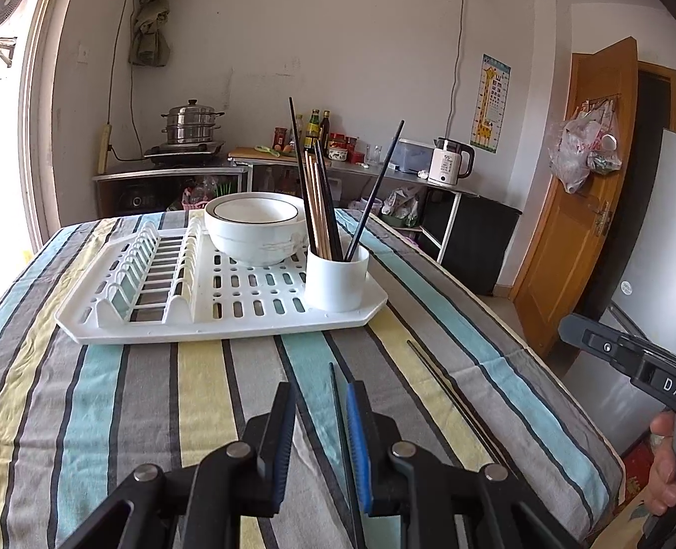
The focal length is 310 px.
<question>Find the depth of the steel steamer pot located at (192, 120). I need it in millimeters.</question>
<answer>roughly 1150 millimeters</answer>
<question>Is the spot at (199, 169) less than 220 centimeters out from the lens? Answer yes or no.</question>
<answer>yes</answer>
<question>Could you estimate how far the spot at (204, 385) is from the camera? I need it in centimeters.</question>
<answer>roughly 22.4 centimeters</answer>
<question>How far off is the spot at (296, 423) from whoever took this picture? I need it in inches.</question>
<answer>roughly 8.3 inches</answer>
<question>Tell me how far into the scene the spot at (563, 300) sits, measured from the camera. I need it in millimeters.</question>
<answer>roughly 1322 millimeters</answer>
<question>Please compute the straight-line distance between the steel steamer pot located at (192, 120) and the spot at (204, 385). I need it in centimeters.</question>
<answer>roughly 133.3 centimeters</answer>
